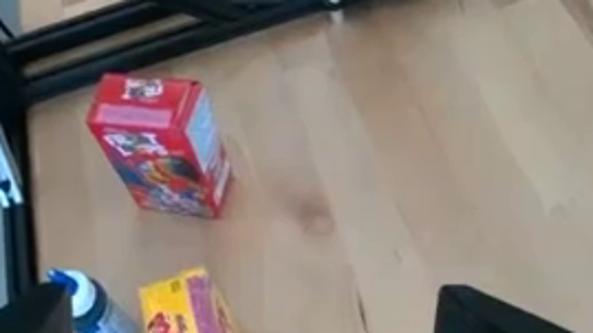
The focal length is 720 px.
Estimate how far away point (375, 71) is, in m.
0.601
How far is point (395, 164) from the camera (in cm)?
55.2
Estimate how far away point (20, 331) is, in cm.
8.6
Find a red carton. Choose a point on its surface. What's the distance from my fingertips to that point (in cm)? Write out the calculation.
Where the fingertips would meet: at (264, 315), depth ≈ 10.9 cm
Red carton: at (162, 144), depth ≈ 48.6 cm
Ahead = object depth − fingertip depth = 48.6 − 10.9 = 37.7 cm
Right of the fingertips ≈ -3.3 cm
Down from the fingertips ≈ -5.2 cm
Total distance = √(ahead² + right² + down²) = √(37.7² + (-3.3)² + (-5.2)²) = 38.2 cm
